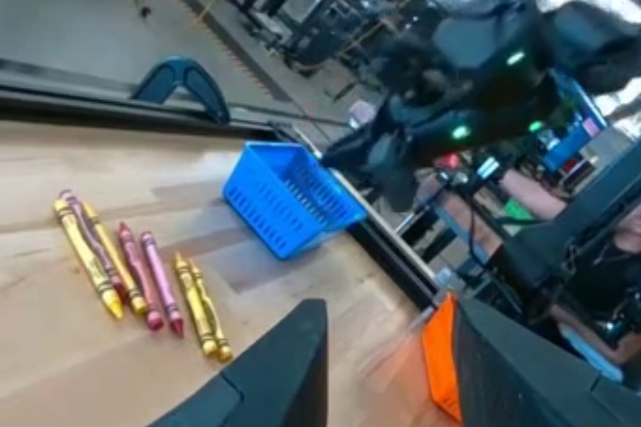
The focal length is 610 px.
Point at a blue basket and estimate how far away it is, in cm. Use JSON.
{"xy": [286, 194], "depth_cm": 54.7}
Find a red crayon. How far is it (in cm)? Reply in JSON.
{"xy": [136, 260], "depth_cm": 39.5}
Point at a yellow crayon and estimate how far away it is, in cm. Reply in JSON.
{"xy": [64, 213], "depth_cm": 37.7}
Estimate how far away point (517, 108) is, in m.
0.481
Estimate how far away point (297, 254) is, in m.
0.610
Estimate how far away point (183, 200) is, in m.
0.517
